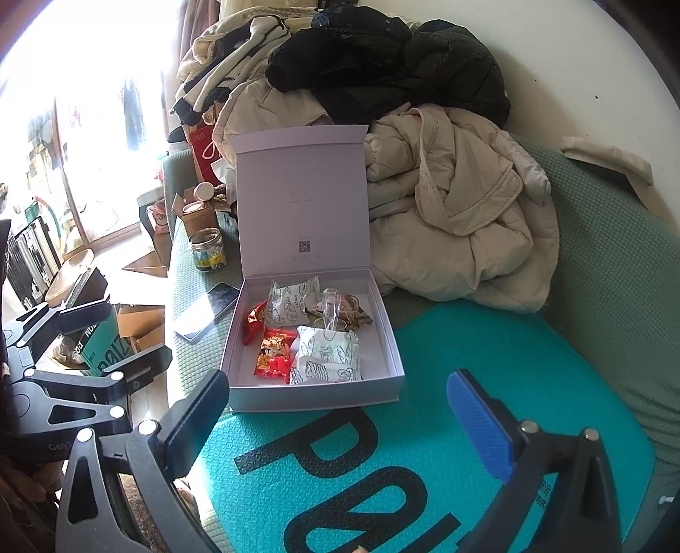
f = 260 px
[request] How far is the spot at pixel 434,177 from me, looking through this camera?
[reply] That's 406 millimetres.
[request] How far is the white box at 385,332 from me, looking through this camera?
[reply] That's 364 millimetres.
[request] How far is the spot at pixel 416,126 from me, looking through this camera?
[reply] That's 422 millimetres.
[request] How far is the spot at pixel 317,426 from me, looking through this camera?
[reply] That's 296 millimetres.
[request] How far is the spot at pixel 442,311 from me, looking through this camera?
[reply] That's 448 millimetres.
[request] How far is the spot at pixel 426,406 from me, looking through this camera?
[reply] That's 313 millimetres.
